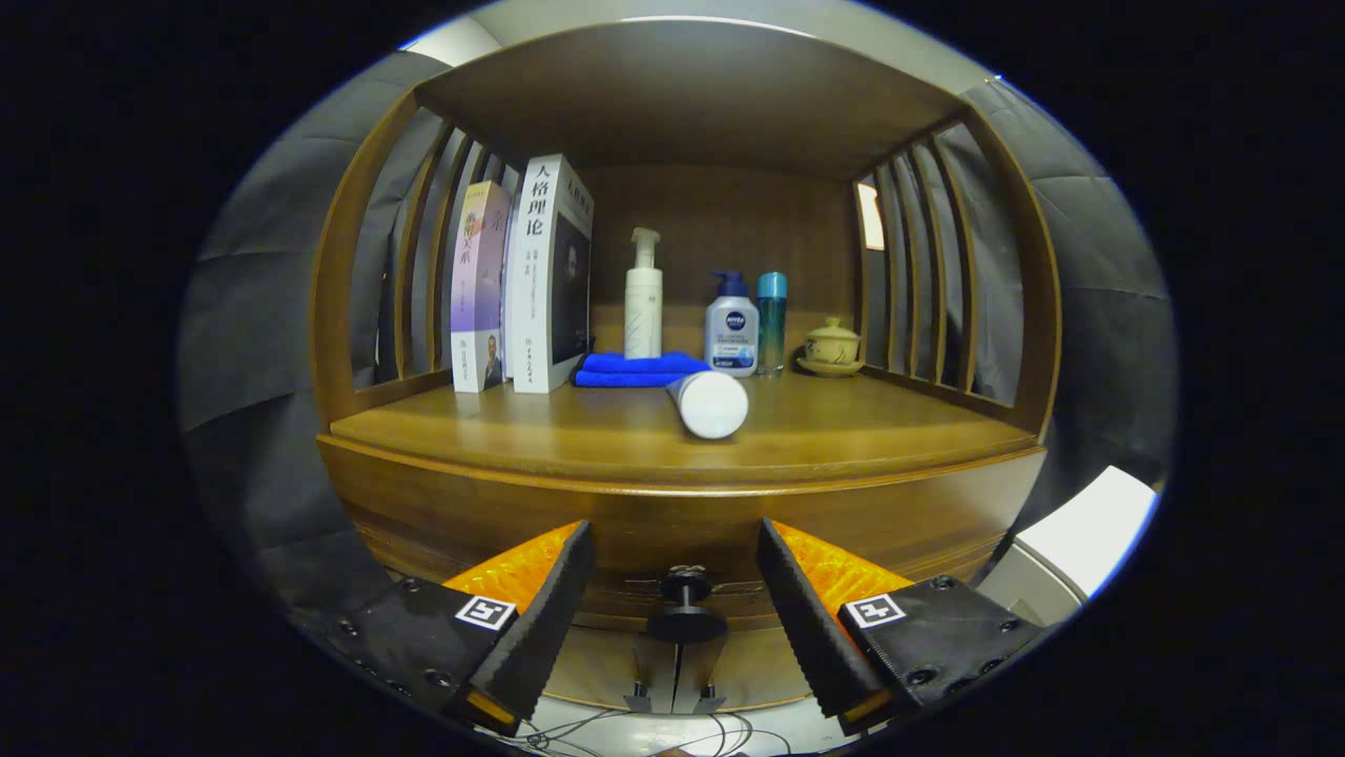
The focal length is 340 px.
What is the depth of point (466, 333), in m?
0.265
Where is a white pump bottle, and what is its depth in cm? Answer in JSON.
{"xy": [642, 277], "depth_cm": 36.3}
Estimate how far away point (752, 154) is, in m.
0.373
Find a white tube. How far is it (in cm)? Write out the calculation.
Pixel: (707, 392)
Edges: (682, 418), (742, 387)
Apparent size = √((742 − 682)² + (418 − 387)²) = 68 px
Actual size ≈ 3.7 cm
Distance from the camera = focal length × actual size ÷ apparent size = 340 × 3.7 ÷ 68 = 18.5 cm
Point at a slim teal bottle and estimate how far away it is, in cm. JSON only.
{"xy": [772, 285], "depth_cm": 37.3}
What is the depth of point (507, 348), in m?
0.314
